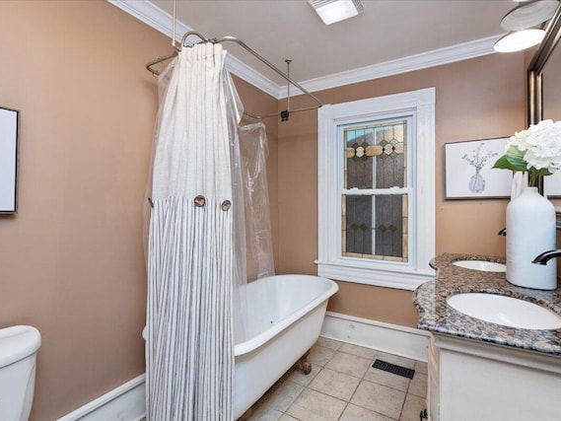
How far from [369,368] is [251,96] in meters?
2.57

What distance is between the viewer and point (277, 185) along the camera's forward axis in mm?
3029

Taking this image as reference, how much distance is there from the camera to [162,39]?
1828 millimetres

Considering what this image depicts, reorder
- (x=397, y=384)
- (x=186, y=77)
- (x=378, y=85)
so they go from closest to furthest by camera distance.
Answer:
1. (x=186, y=77)
2. (x=397, y=384)
3. (x=378, y=85)

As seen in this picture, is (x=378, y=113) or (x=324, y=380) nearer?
(x=324, y=380)

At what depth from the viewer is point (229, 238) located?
1373 mm

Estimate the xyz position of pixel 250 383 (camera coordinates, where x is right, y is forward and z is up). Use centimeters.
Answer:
(-16, 150, -93)

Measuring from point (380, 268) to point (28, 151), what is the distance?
8.30ft

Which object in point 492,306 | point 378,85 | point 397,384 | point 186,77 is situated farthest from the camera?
point 378,85

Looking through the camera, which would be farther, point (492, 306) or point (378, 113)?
point (378, 113)

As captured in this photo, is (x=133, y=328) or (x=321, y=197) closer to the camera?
(x=133, y=328)

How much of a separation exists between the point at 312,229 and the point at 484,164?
152cm

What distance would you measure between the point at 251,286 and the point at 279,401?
78 cm

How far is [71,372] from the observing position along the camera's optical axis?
1.39 m

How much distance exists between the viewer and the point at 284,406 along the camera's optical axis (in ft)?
5.92

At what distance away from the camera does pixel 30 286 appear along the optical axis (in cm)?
126

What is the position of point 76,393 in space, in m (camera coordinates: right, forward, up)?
(-1.03, 1.40, -0.93)

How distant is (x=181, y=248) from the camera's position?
4.46 ft

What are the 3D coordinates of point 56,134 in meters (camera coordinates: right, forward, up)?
(-1.09, 1.35, 0.37)

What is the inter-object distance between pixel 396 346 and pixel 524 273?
157 cm

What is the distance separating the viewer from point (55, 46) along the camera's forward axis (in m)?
1.34

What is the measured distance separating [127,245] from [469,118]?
260 cm

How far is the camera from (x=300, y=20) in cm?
185
